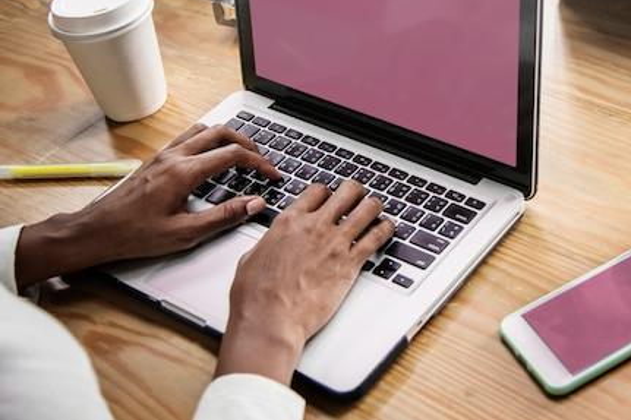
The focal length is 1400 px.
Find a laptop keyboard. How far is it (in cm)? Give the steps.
Location: (337, 164)
Edges: (226, 123), (460, 234)
Size in the image = √((460 − 226)² + (234 − 123)²) = 259 px
Real size ≈ 20.1 cm
Distance = focal length × real size / size in the image = 1400 × 20.1 / 259 = 108.6 cm
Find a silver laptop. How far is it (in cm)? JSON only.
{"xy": [371, 98], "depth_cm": 111.6}
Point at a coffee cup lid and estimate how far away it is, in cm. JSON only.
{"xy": [98, 5], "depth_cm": 114.1}
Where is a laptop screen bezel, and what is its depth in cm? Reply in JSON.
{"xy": [368, 123], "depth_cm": 112.5}
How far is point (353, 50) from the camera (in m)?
1.110
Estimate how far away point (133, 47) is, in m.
1.162
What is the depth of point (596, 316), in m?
0.993
